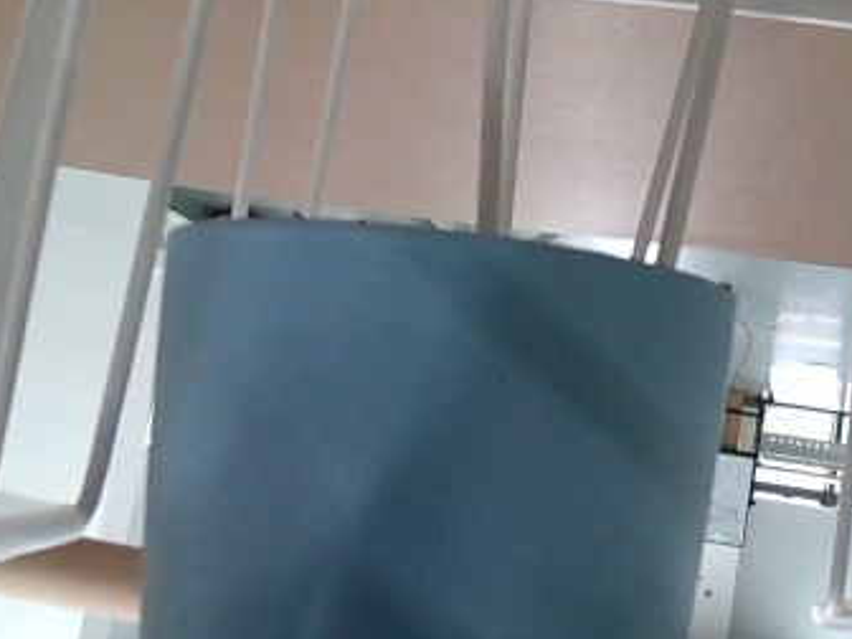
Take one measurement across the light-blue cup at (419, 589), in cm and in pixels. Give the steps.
Physical size ≈ 5.8 cm
Endpoints: (149, 567), (687, 611)
Apparent size = √((687 - 149)² + (611 - 567)²) = 540 px
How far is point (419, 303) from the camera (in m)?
0.087
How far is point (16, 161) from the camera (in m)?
0.173
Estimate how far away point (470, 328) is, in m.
0.088
